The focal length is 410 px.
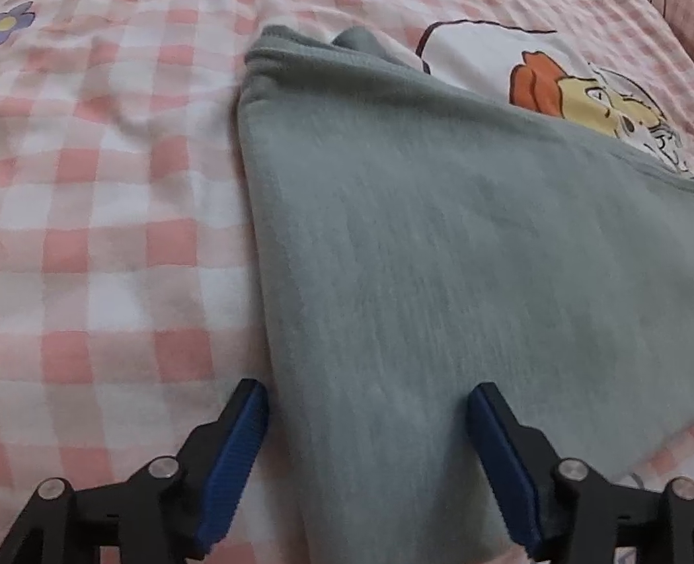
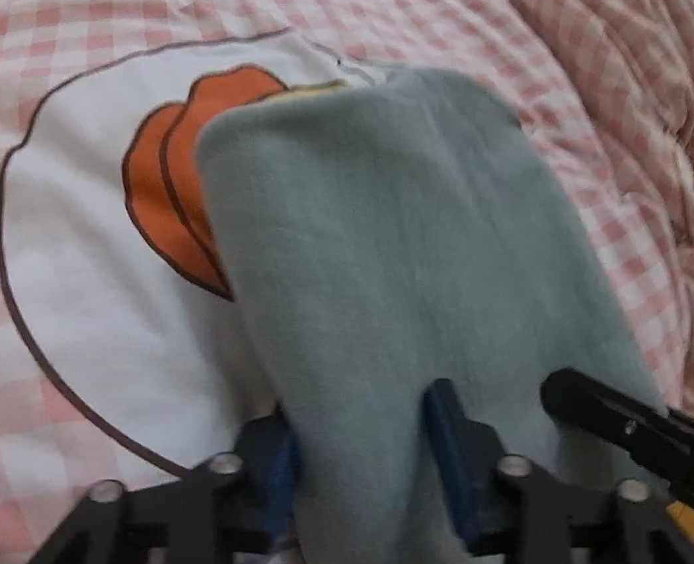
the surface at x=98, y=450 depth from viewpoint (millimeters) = 91
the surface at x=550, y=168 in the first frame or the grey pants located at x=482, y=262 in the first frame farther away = surface at x=550, y=168 in the first frame
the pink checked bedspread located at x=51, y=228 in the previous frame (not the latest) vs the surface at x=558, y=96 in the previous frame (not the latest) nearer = pink checked bedspread located at x=51, y=228 in the previous frame (not the latest)
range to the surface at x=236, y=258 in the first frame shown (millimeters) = 121
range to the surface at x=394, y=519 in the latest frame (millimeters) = 93
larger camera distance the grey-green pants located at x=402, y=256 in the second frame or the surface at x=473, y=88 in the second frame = surface at x=473, y=88 in the second frame
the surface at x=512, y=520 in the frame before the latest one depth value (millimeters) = 71
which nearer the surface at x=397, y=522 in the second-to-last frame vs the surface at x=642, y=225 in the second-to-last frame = surface at x=397, y=522 in the second-to-last frame
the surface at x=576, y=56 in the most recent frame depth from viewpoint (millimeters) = 344
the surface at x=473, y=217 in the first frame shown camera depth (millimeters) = 144
